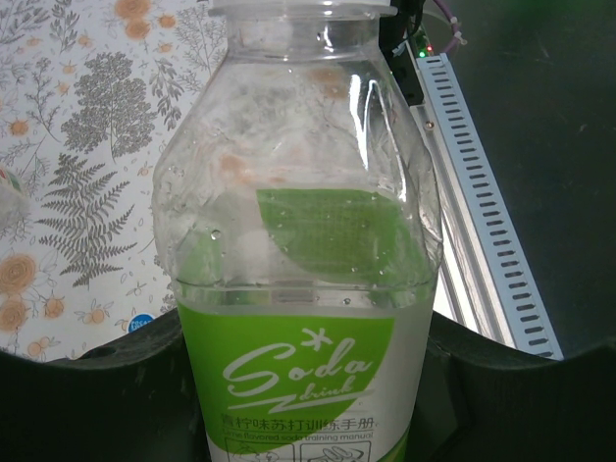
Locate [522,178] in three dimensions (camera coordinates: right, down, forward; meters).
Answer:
(0.234, -0.058, 0.419)

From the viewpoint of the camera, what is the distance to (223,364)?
0.074 m

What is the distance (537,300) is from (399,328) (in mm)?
365

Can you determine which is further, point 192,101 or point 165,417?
point 192,101

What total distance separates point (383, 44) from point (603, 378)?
0.475m

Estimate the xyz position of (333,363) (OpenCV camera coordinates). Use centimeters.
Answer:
(0.5, 2.5, 7.1)

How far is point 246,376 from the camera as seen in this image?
0.073 meters

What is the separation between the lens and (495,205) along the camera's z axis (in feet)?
1.334

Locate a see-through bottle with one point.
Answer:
(303,241)

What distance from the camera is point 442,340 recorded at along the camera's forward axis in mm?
85

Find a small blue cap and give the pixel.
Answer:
(140, 323)

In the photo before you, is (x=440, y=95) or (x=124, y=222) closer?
(x=124, y=222)

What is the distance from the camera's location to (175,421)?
0.248 ft

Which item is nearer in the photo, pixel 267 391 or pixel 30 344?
pixel 267 391

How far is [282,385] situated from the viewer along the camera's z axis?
73 mm

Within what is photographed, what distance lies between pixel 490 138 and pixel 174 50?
0.395 m

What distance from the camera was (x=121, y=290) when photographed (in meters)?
0.368

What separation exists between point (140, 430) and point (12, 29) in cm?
61.8

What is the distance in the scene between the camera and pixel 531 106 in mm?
452
